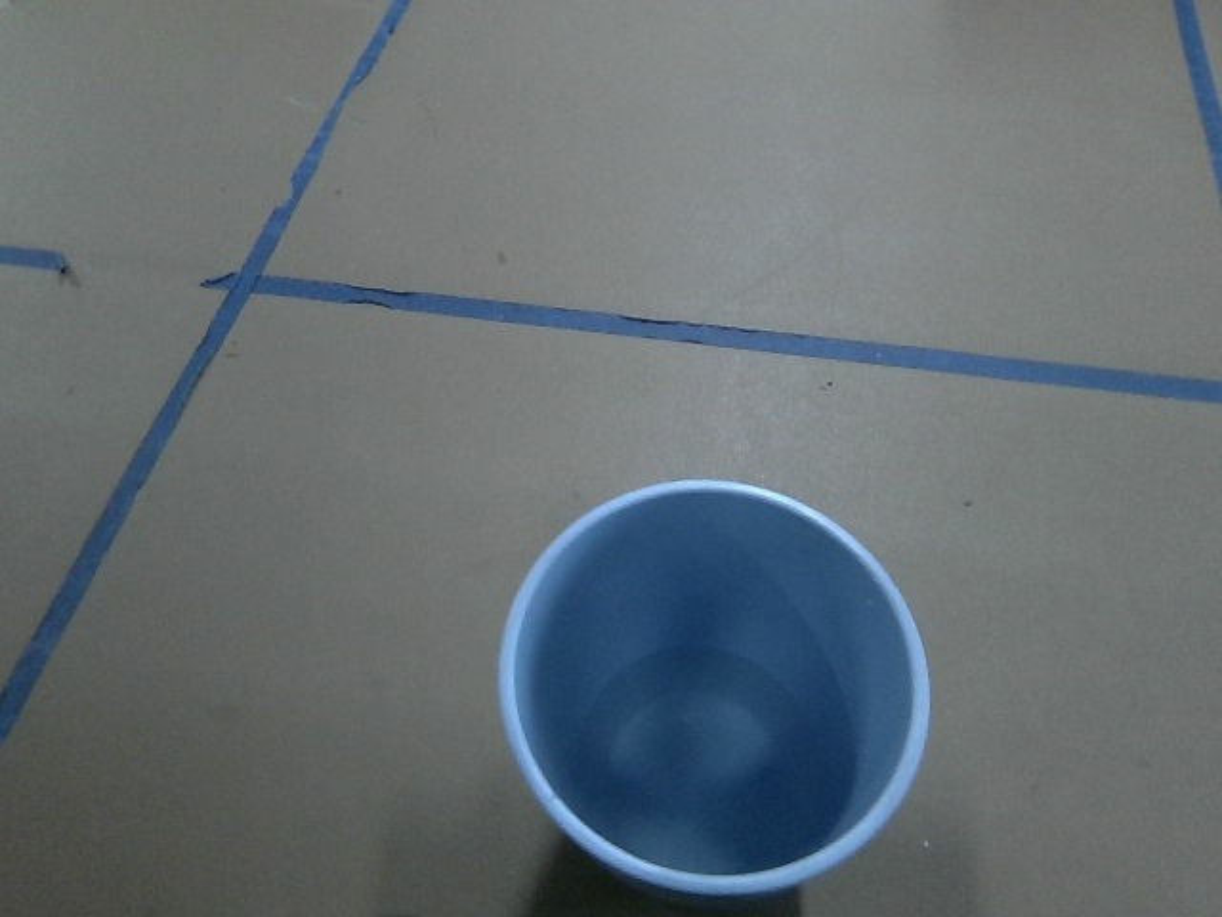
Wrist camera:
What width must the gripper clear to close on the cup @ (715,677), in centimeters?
Around 7.7 centimeters
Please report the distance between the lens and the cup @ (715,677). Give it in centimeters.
Around 24.9 centimeters
